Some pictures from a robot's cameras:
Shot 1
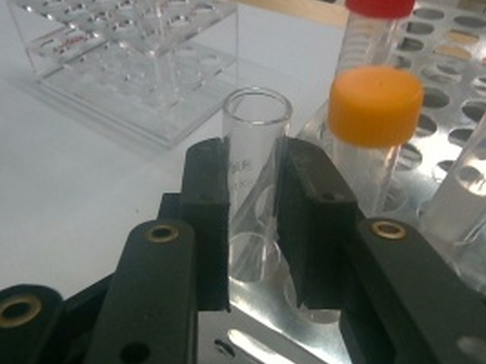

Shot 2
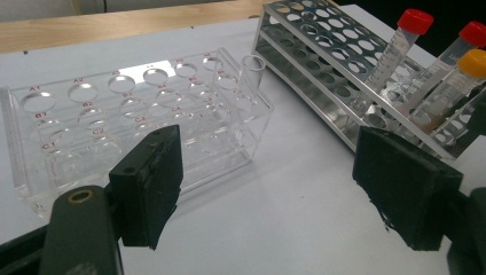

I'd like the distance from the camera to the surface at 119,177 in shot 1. about 250 millimeters
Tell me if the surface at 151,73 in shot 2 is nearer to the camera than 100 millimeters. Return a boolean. false
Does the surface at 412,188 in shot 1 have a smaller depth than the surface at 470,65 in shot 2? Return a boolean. true
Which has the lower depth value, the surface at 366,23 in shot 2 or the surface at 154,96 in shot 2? the surface at 154,96 in shot 2
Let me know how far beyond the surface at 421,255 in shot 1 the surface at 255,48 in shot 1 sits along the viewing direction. about 302 millimeters
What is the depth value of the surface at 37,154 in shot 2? about 129 millimeters
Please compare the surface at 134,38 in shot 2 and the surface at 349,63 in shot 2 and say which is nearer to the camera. the surface at 349,63 in shot 2
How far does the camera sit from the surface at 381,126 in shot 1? about 89 millimeters
